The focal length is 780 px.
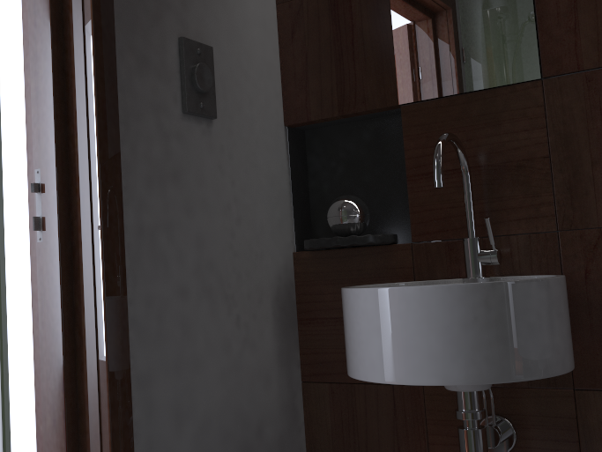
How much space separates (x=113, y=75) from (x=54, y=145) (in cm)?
17

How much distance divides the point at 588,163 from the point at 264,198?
710mm

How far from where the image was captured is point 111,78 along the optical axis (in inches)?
56.4

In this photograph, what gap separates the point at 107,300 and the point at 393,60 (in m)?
0.88

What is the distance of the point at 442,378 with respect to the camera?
1.33 m

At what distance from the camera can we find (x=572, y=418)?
5.31ft

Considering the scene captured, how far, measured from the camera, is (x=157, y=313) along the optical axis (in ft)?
4.90

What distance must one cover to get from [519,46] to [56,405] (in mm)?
1176

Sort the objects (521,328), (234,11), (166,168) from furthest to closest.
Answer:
(234,11)
(166,168)
(521,328)

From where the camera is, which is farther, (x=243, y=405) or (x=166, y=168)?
(x=243, y=405)

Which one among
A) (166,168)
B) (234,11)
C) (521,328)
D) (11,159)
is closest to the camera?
(521,328)

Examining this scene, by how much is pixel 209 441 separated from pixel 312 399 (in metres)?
0.38

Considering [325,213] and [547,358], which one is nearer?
[547,358]

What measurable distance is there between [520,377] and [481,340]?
0.29 feet

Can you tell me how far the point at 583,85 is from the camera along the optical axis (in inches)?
63.6

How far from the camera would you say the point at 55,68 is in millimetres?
1414

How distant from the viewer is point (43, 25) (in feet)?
4.67

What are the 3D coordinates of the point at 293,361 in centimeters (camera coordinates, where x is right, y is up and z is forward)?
(-2, -33, 191)

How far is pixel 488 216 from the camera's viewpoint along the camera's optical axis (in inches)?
67.3

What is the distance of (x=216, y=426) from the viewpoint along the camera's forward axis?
162 cm

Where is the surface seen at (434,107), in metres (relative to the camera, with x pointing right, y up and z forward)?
(0.30, 0.27, 1.77)

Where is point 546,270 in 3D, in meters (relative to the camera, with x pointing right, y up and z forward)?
(0.50, -0.09, 1.65)

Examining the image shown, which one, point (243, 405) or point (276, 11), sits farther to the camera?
point (276, 11)
